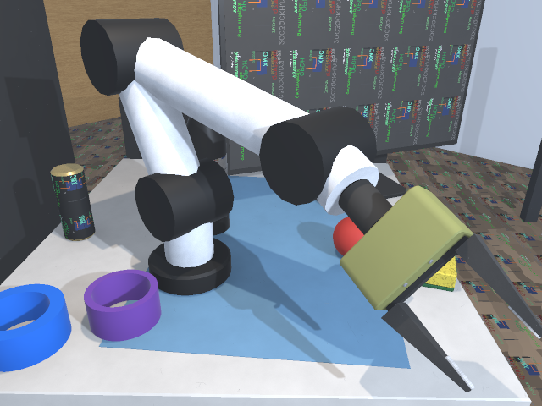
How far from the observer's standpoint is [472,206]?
2.334 metres

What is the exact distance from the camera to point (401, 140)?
3.398 feet

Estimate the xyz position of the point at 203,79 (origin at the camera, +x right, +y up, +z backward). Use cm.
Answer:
(-8.5, 15.6, -55.9)

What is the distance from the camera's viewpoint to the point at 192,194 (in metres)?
0.619

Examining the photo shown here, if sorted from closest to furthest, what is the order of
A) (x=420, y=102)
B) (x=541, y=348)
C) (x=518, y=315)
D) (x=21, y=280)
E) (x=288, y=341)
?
1. (x=518, y=315)
2. (x=288, y=341)
3. (x=21, y=280)
4. (x=420, y=102)
5. (x=541, y=348)

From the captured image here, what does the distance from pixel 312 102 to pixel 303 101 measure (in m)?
0.022

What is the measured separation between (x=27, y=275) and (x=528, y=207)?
2.194 metres

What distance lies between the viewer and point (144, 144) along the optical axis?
62.6 cm

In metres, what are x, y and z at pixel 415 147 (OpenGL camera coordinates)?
(0.351, 0.135, -1.060)

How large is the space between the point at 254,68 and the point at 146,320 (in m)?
0.494

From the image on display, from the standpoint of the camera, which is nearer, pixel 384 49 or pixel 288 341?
pixel 288 341

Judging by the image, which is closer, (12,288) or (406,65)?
(12,288)

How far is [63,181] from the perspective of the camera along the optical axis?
758 millimetres

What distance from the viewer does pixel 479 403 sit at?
501mm

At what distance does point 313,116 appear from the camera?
0.511 meters

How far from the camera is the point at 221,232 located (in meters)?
0.839

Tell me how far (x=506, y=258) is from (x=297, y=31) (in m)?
1.531
